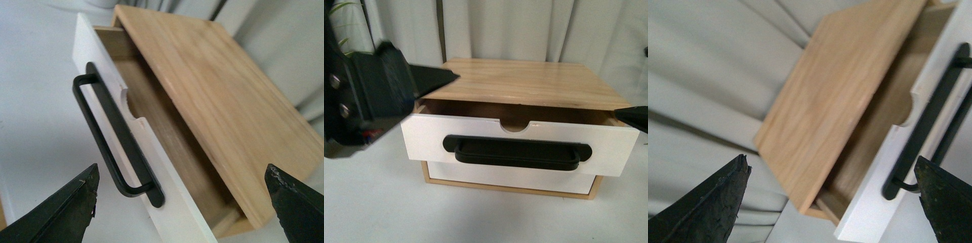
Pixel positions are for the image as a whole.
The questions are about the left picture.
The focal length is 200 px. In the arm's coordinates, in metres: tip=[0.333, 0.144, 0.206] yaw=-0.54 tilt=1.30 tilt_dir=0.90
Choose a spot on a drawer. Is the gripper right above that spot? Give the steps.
Drawer: pixel (172, 203)
Where the gripper would land: (131, 212)
Offset right in the picture: about 0.051 m
Offset up in the picture: about 0.027 m
Picture right, in the arm's axes = (cos(yaw), sin(yaw)) = (cos(-0.54), sin(-0.54)) = (0.858, -0.514)
Picture up, in the arm's axes = (-sin(yaw), cos(yaw)) = (0.514, 0.858)
Move = offset right * picture right + offset up * picture up = 0.051 * (0.858, -0.514) + 0.027 * (0.514, 0.858) = (0.058, -0.003) m
Target = tip + move = (0.333, 0.144) + (0.058, -0.003) = (0.391, 0.141) m
Distance to move = sqrt(0.058^2 + (-0.003)^2) = 0.058 m
Lined up (within 0.02 m)? 0.058 >= 0.02, so no
